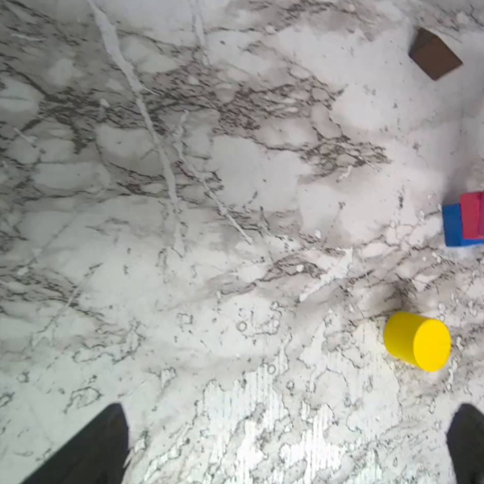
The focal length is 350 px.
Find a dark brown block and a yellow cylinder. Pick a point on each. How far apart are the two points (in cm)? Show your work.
Dark brown block: at (431, 54), depth ≈ 25.0 cm
Yellow cylinder: at (417, 336), depth ≈ 21.2 cm
Difference across the image ≈ 17.9 cm
Depth difference = 25.0 − 21.2 = 3.8 cm
Total distance = √(difference across the image² + depth difference²) = √(17.9² + 3.8²) = 18.3 cm
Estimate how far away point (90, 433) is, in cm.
7.9
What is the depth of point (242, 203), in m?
0.21
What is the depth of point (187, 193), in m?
0.20
